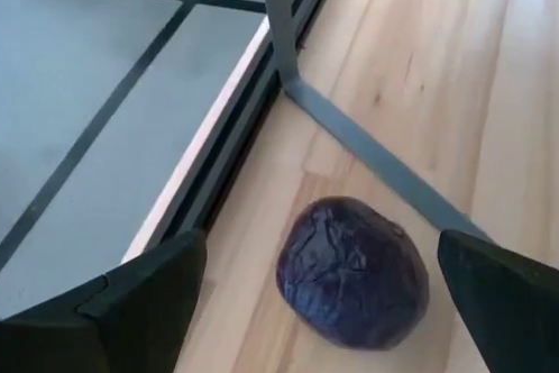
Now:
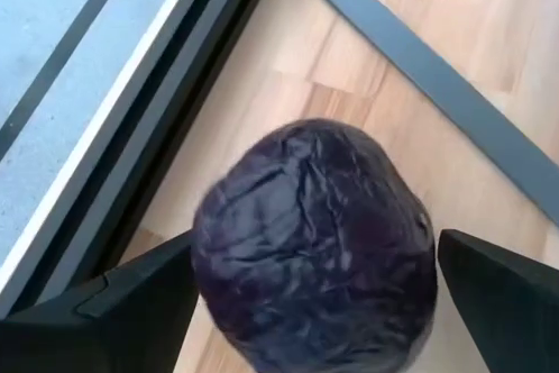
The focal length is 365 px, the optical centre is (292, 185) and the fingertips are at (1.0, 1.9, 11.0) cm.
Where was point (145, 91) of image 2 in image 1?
[197, 180]
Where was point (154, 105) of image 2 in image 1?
[204, 188]
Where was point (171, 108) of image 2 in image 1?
[214, 191]
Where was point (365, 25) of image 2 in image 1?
[338, 132]
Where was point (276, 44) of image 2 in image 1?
[279, 147]
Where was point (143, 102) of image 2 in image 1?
[196, 187]
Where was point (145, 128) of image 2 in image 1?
[197, 205]
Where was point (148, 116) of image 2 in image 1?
[200, 196]
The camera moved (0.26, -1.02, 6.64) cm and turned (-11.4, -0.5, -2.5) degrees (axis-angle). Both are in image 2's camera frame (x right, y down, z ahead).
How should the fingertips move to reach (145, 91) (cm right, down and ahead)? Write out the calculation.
Match in image 1: (197, 180)
Lens distortion: small
Without the rotation = (197, 180) rotated by (11.4, 0.5, 2.5) degrees = (200, 102)
Shift in x = 200 − 145 = 55 px
Pixels from centre = 200 − 292 = -92 px
Depth = (focal length × move right − pixels from centre × move ahead) / shift = (365 × 0.26 − (-92) × 6.64) / 55 = (94.9 − (-610.88)) / 55 = 705.78 / 55 = 12.8 cm
Right of the camera = (x − centre x) × depth / focal length = (145 − 292) × 12.8 / 365 = -5.2 cm
Down from the camera = (y − centre y) × depth / focal length = (91 − 185) × 12.8 / 365 = -3.3 cm
Offset = (right, down, depth) − fingertips = (-5.2, -3.3, 12.8) − (1.0, 1.9, 11.0) = (-6.2, -5.2, 1.8) cm
Is that point where the fingertips would close? no
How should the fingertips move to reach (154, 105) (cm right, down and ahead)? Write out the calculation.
Match in image 1: (204, 188)
Lens distortion: small
Without the rotation = (204, 188) rotated by (11.4, 0.5, 2.5) degrees = (207, 111)
Shift in x = 207 − 154 = 53 px
Pixels from centre = 207 − 292 = -85 px
Depth = (focal length × move right − pixels from centre × move ahead) / shift = (365 × 0.26 − (-85) × 6.64) / 53 = (94.9 − (-564.4)) / 53 = 659.3 / 53 = 12.4 cm
Right of the camera = (x − centre x) × depth / focal length = (154 − 292) × 12.4 / 365 = -4.7 cm
Down from the camera = (y − centre y) × depth / focal length = (105 − 185) × 12.4 / 365 = -2.7 cm
Offset = (right, down, depth) − fingertips = (-4.7, -2.7, 12.4) − (1.0, 1.9, 11.0) = (-5.7, -4.6, 1.4) cm
Is that point where the fingertips would close? no
